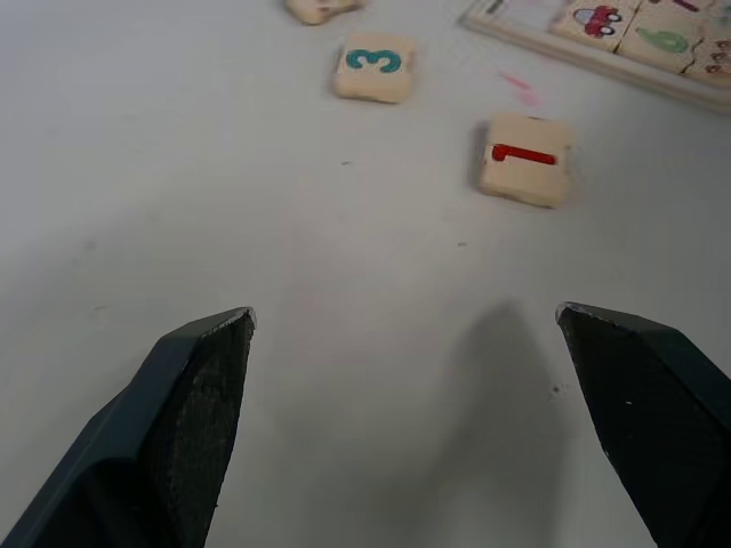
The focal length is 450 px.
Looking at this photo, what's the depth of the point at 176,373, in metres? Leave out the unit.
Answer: 0.065
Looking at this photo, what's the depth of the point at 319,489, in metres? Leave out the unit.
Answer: 0.093
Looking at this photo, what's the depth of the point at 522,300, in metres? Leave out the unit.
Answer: 0.121
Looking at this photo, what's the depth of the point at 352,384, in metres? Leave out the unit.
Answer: 0.107
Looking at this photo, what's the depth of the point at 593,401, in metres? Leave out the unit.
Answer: 0.088
